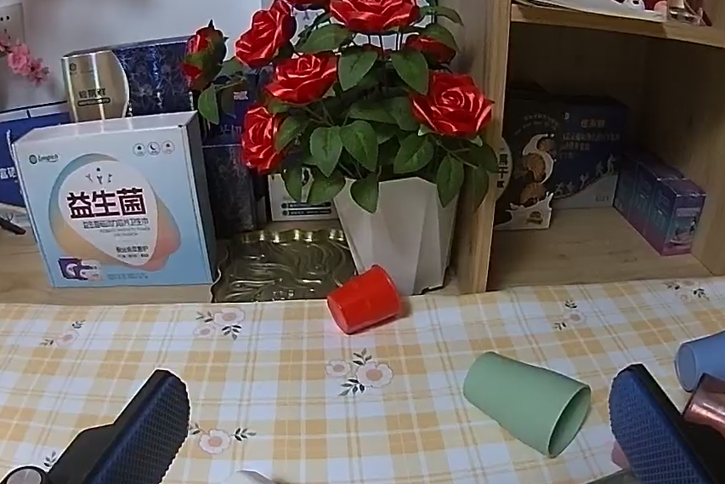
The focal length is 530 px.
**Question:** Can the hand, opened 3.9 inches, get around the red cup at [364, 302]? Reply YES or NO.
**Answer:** YES

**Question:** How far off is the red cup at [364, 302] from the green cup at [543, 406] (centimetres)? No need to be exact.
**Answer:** 23 centimetres

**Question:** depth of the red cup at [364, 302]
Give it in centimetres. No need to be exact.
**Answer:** 56 centimetres

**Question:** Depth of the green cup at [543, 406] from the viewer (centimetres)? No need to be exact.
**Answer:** 40 centimetres

